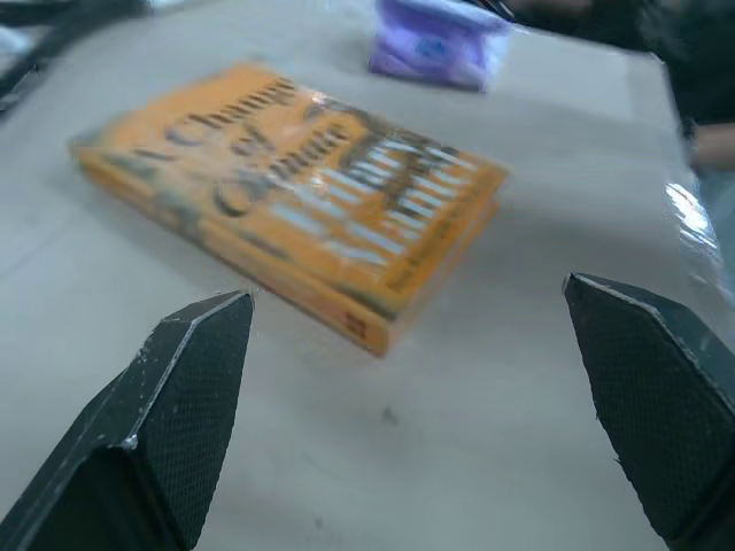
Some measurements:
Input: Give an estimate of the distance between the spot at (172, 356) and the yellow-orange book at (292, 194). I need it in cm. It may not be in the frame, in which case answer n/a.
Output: About 19.6 cm.
